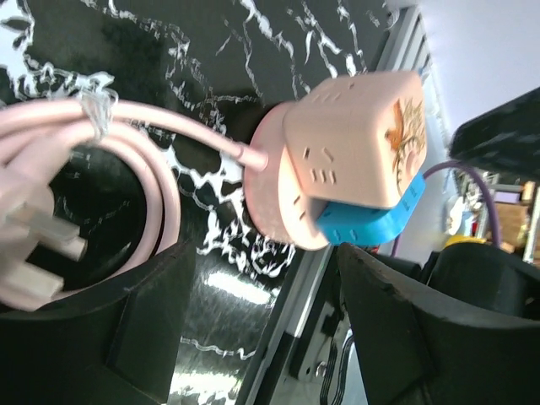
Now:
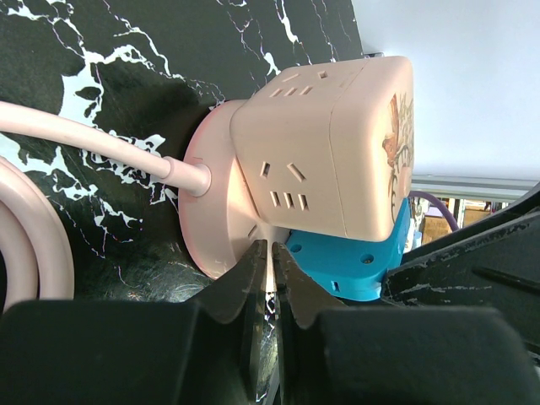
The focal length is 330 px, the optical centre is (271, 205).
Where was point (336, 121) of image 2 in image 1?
moved
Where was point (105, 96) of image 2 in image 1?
[36, 29]
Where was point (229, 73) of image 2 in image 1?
[193, 16]
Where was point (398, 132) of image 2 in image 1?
moved
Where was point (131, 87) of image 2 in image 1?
[68, 22]
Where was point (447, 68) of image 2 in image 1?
[494, 17]
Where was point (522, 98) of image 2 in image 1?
out of view
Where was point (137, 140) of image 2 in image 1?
[79, 77]
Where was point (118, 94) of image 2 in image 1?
[53, 28]
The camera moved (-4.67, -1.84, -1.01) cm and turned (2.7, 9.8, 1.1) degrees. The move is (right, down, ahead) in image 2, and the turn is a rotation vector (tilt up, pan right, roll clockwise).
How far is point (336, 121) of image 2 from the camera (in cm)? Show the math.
Match in image 1: it moved, so can't triangulate
Depth by eye ≈ 10.0 cm
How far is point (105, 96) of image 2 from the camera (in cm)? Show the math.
Match in image 1: (36, 29)
Lens distortion: small
Without the rotation = (36, 29) rotated by (-2.7, -9.8, -1.1) degrees = (-58, 29)
Parallax in x = -58 − 105 = -163 px
Pixels from centre = -58 − 271 = -329 px
Depth = (focal length × move right − pixels from centre × move ahead) ÷ parallax = (330 × (-4.67) − (-329) × (-1.01)) ÷ (-163) = (-1541.1 − 332.29) ÷ (-163) = -1873.39 ÷ (-163) = 11.5 cm
